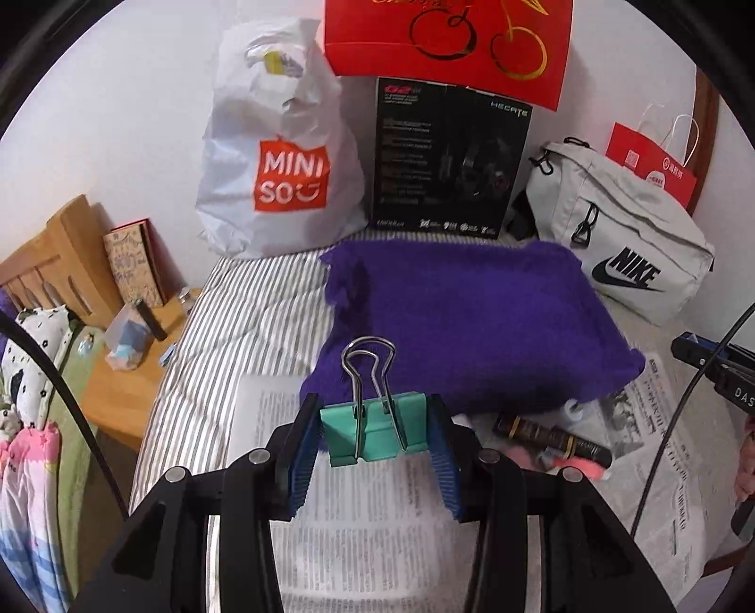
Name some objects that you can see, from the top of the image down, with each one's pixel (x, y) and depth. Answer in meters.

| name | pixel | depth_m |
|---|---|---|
| black headphone box | [447, 158] | 0.333 |
| white Nike bag | [282, 172] | 0.275 |
| brown book | [128, 248] | 0.468 |
| black tube | [143, 309] | 0.430 |
| purple cloth | [482, 328] | 0.299 |
| black tube | [529, 433] | 0.212 |
| newspaper sheet | [376, 537] | 0.170 |

